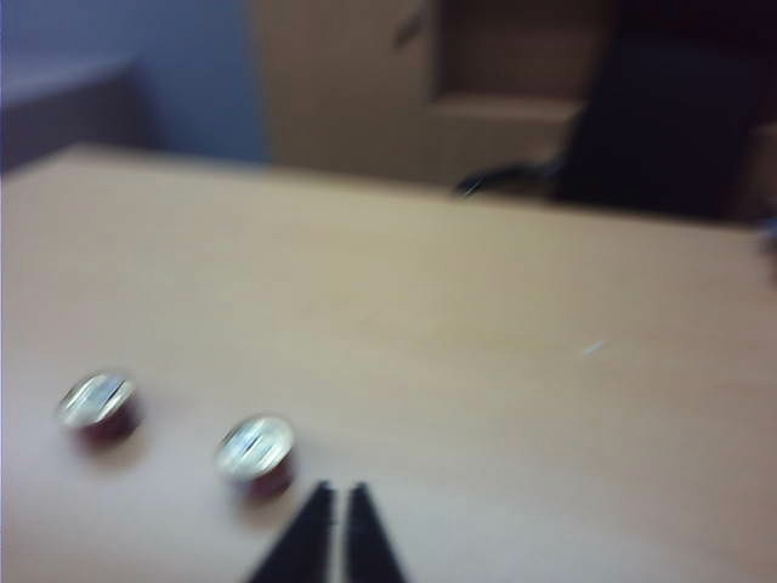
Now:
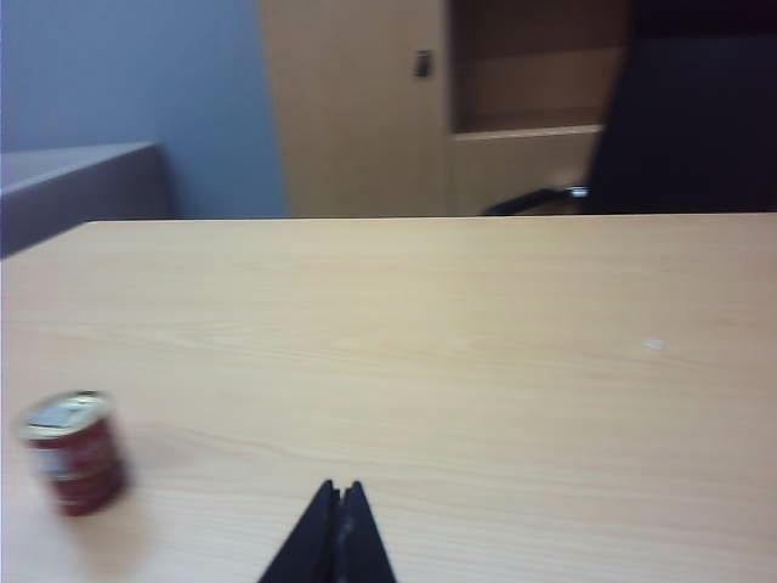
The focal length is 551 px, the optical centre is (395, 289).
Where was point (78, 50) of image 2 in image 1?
out of view
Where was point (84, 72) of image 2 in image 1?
out of view
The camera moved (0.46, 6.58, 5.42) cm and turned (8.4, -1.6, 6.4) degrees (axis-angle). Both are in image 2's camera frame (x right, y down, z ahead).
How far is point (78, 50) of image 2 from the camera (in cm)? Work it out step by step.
Match in image 1: out of view, so can't triangulate
Estimated depth ≈ 212.4 cm
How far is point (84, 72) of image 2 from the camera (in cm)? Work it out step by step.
Match in image 1: out of view, so can't triangulate
Estimated depth ≈ 215.4 cm
